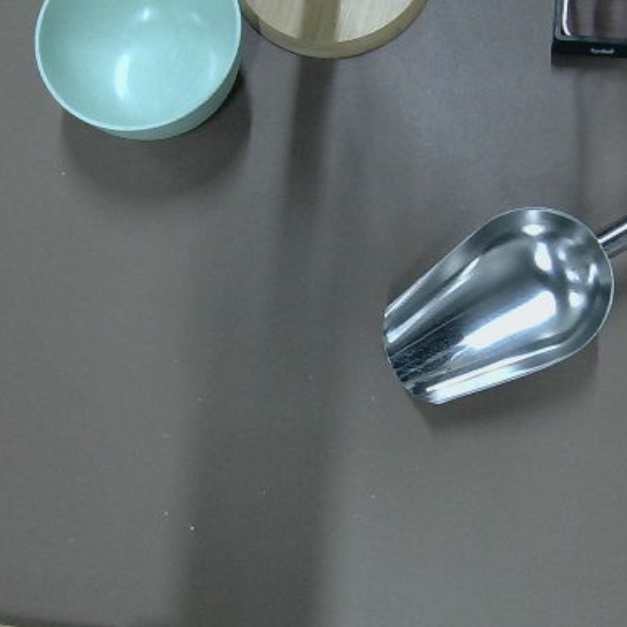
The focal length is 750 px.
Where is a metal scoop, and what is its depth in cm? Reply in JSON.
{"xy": [522, 294], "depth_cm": 46.9}
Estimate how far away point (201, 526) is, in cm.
48.1
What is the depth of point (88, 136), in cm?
52.9
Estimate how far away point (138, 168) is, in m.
0.523
